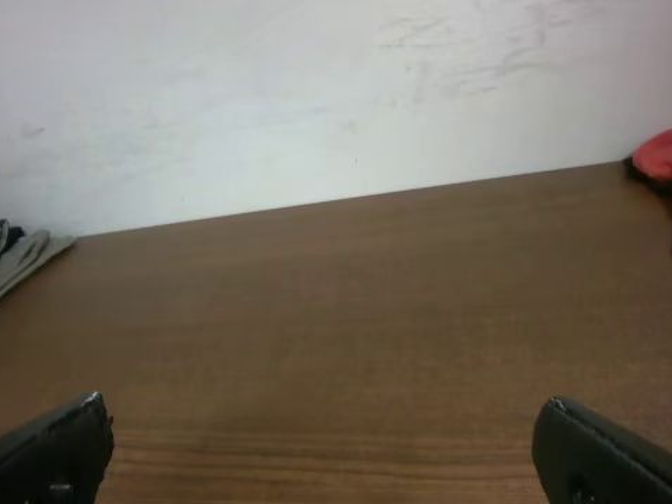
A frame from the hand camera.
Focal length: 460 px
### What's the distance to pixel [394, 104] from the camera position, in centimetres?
Approx. 56.9 centimetres

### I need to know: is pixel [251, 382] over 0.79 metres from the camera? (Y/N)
N

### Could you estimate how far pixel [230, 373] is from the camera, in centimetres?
Approx. 36.8 centimetres

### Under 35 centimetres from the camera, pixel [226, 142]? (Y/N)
N

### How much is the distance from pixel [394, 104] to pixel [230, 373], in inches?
Approx. 15.0 inches

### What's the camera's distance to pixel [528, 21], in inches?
Approx. 20.0 inches

